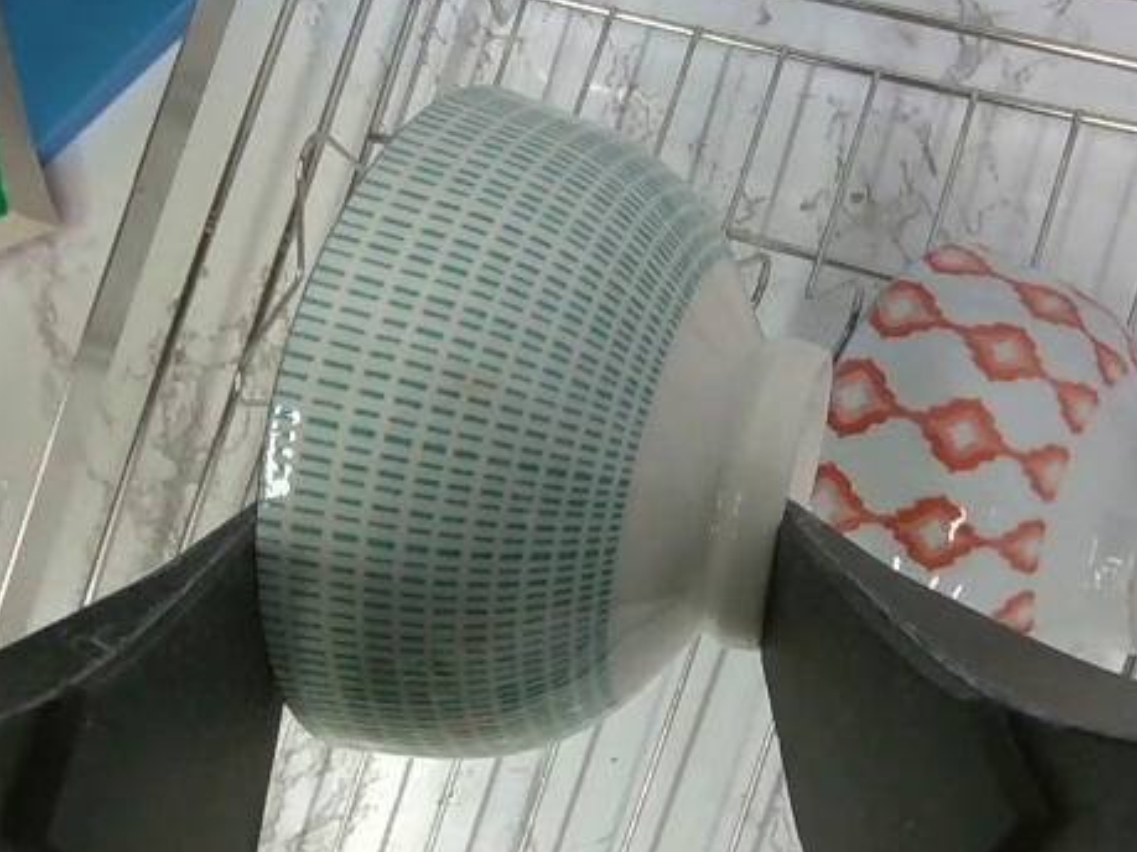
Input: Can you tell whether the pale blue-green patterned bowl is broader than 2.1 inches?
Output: Yes
